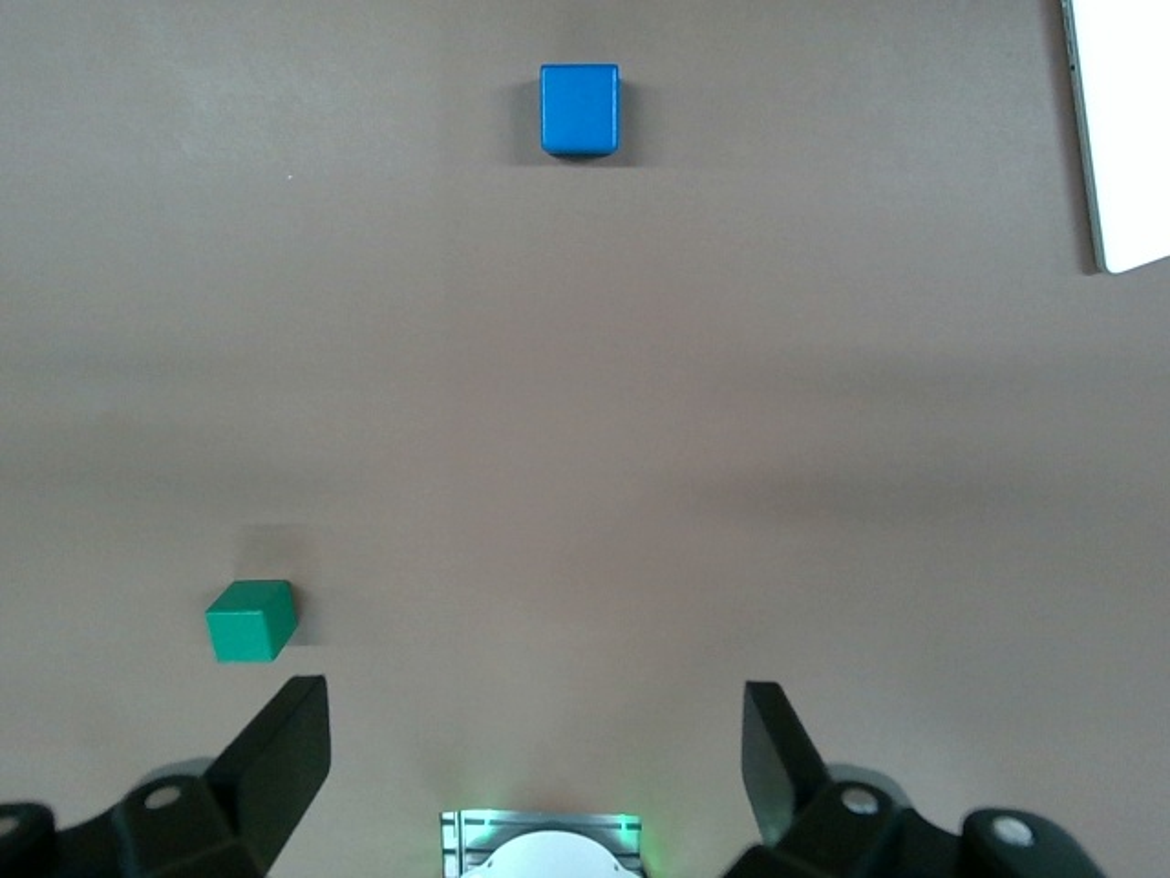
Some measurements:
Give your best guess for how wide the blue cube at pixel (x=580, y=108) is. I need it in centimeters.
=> 5.1cm
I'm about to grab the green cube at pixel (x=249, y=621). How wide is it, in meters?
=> 0.070m
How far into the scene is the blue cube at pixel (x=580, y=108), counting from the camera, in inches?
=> 17.4in
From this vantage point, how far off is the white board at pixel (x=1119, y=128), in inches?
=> 19.2in
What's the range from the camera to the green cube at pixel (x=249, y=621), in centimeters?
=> 56.6cm
